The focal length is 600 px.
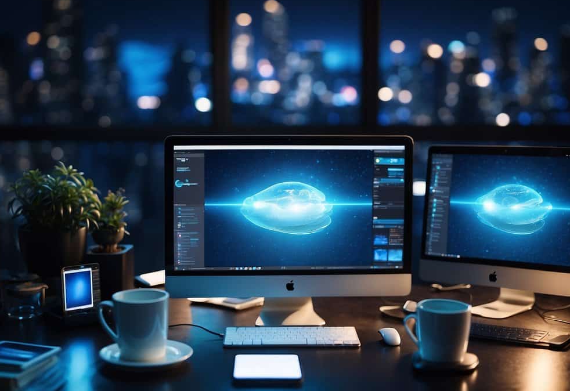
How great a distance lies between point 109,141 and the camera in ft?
9.10

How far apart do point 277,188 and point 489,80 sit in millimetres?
1628

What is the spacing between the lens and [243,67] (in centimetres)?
279

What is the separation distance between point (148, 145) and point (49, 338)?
1400 millimetres

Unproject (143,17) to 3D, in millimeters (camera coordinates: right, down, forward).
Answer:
(-707, -890, 3029)

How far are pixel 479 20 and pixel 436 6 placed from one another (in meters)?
0.22

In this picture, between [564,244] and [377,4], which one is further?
[377,4]

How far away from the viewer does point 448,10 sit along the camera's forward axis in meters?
2.86

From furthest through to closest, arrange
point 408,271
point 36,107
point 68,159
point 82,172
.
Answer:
point 36,107
point 68,159
point 82,172
point 408,271

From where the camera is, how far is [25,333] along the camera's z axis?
5.13 ft

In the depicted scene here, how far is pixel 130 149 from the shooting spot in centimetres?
283

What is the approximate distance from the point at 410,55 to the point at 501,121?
0.53 m

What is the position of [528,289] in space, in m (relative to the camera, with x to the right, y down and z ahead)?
(0.70, 0.27, 1.70)

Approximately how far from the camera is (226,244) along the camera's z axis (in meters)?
1.62

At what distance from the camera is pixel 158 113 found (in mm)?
2850

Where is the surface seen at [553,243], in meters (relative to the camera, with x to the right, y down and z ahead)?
(0.76, 0.14, 1.68)

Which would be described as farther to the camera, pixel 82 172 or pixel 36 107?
pixel 36 107

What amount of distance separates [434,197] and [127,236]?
1.01m

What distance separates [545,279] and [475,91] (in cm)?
135

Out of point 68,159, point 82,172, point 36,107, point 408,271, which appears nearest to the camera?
point 408,271

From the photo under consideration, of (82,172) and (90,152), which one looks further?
(90,152)

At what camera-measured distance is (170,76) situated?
2.94 m

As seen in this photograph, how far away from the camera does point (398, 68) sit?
9.12 ft
